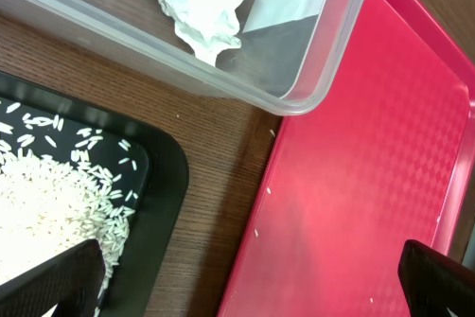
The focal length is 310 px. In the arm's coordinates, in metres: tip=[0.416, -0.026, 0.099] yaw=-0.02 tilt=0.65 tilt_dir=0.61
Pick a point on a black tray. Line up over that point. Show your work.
Black tray: at (166, 183)
Where the gripper would land: (178, 201)
Gap right in the image ≈ -0.001 m
Gap up in the image ≈ 0.006 m
Image right, in the arm's axes = (cos(yaw), sin(yaw)) = (cos(-0.02), sin(-0.02)) = (1.000, -0.020)
Image up, in the arm's axes = (-sin(yaw), cos(yaw)) = (0.020, 1.000)
Move = gap right × image right + gap up × image up = -0.001 × (1.000, -0.020) + 0.006 × (0.020, 1.000) = (-0.001, 0.006) m
Goal = tip + move = (0.416, -0.026) + (-0.001, 0.006) = (0.415, -0.020) m
Distance to move = √((-0.001)² + 0.006²) = 0.006 m
Lined up already (within 0.02 m)? 0.006 < 0.02, so yes
